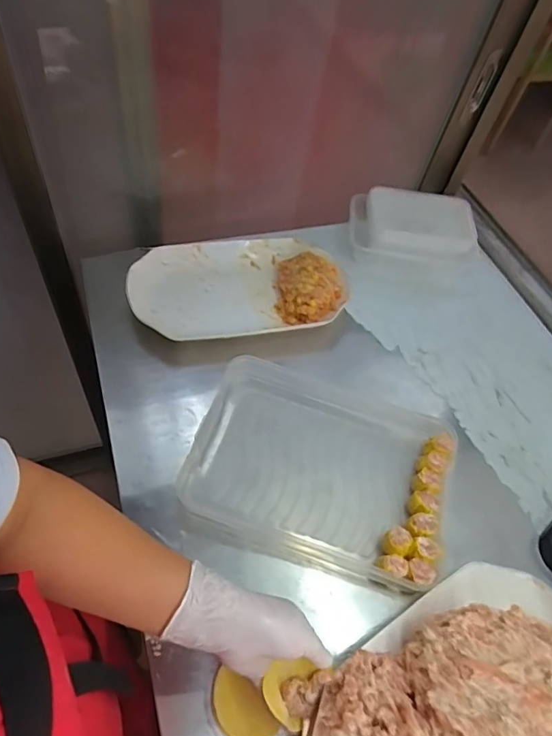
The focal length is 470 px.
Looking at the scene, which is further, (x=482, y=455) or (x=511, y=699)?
(x=482, y=455)

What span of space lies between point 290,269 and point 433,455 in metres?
0.341

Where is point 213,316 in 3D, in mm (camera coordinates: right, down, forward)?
(-95, -74, 697)

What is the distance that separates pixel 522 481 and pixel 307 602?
330 millimetres

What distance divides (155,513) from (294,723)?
247 millimetres

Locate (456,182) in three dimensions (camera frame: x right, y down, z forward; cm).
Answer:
(33.2, -34.4, 94.4)

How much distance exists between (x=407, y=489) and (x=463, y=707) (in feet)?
0.751

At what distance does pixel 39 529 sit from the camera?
0.309 meters

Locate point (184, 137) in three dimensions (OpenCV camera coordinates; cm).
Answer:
(-25.1, -61.3, 128.9)

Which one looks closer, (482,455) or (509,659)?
(509,659)

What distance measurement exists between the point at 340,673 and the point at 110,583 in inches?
9.38

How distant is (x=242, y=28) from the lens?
74.2cm

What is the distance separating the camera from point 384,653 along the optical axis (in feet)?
1.489

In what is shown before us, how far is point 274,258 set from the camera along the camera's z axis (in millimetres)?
792

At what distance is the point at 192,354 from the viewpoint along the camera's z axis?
65.7 cm

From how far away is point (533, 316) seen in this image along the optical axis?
0.803 meters

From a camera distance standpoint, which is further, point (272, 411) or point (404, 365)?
point (404, 365)

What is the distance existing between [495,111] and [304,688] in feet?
2.997

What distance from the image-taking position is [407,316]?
77.6cm

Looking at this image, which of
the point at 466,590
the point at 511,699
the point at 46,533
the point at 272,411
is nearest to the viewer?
the point at 46,533

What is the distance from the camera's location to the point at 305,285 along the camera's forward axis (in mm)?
722

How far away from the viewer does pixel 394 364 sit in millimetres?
719

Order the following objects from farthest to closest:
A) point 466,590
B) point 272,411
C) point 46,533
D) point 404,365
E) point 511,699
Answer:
point 404,365 → point 272,411 → point 466,590 → point 511,699 → point 46,533
